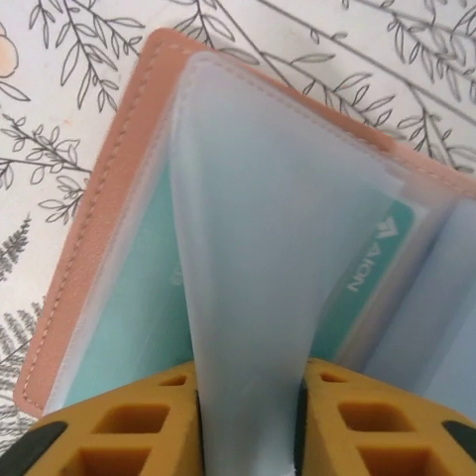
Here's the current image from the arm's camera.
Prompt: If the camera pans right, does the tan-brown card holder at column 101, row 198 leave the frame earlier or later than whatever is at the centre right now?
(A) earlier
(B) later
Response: (A)

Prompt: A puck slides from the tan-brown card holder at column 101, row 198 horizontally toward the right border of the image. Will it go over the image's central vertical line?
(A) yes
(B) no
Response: (A)

